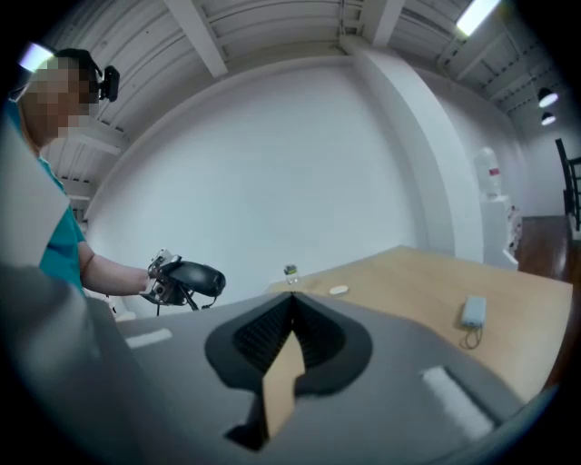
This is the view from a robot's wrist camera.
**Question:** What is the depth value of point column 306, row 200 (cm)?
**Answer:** 86.9 centimeters

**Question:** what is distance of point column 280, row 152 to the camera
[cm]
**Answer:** 87.5 centimeters

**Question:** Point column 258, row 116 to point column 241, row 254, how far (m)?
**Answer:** 1.059 meters

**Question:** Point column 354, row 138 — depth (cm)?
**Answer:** 84.1 centimeters

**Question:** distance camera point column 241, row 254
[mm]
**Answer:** 906 millimeters

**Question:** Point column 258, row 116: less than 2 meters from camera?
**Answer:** Yes

